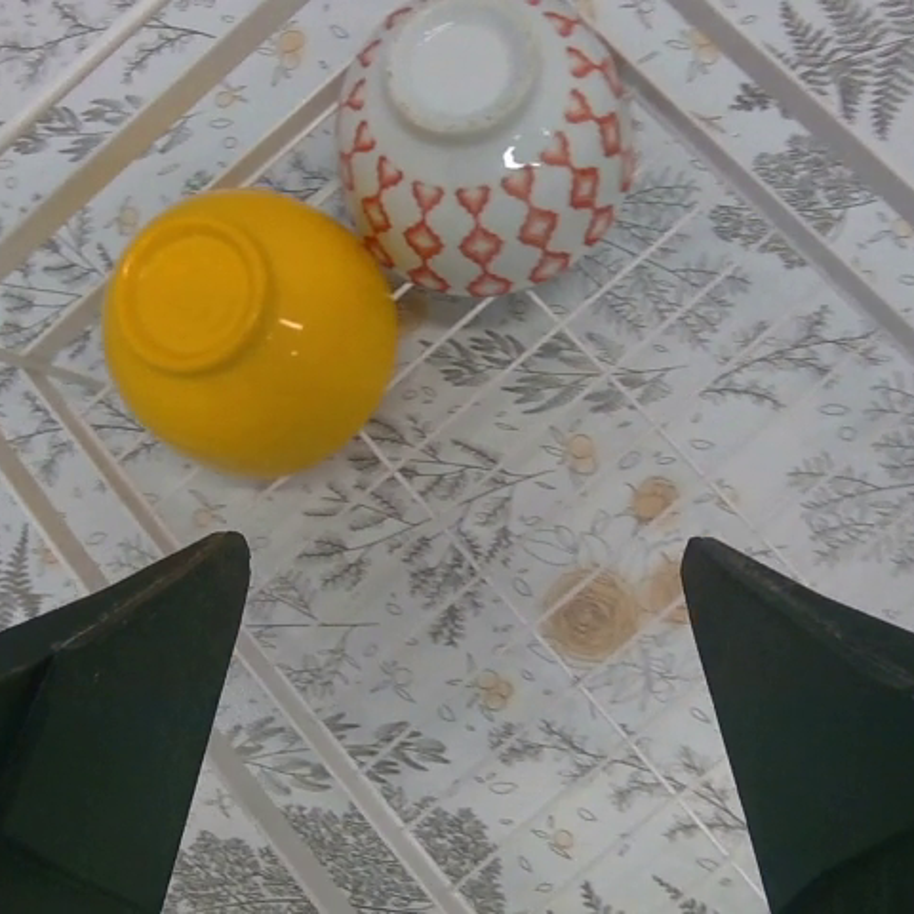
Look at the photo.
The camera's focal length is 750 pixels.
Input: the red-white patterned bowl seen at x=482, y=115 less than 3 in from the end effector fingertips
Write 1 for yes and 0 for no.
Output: 0
